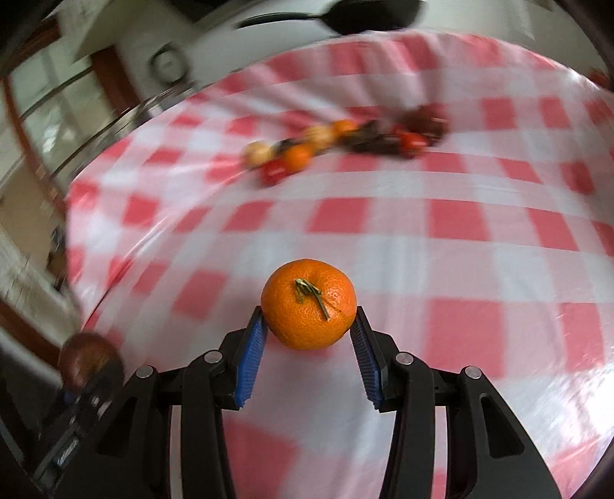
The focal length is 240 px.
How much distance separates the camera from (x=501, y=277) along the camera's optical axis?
128mm

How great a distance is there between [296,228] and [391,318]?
0.127 meters

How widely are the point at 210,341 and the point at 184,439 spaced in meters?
0.138

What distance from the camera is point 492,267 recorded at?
13.6 centimetres

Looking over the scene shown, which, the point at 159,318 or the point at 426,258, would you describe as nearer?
the point at 426,258

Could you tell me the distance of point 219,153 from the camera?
349 millimetres

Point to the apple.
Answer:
[86, 359]

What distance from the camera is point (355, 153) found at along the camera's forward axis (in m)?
0.305

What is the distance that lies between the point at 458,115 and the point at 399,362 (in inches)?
14.05

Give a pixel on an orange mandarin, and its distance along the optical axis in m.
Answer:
(309, 303), 0.107 m

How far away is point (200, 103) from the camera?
37.7 centimetres

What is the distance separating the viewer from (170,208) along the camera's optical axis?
1.079 ft

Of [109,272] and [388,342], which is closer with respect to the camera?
[388,342]

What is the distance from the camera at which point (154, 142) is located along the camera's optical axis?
1.029ft

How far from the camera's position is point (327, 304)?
10.4 cm

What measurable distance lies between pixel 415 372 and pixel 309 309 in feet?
0.181

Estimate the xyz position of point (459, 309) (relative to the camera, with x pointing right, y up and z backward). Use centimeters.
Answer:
(9.8, -3.5, -12.7)

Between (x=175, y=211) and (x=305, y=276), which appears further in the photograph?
(x=175, y=211)

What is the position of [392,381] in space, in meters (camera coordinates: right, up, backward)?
(0.029, -0.043, -0.069)
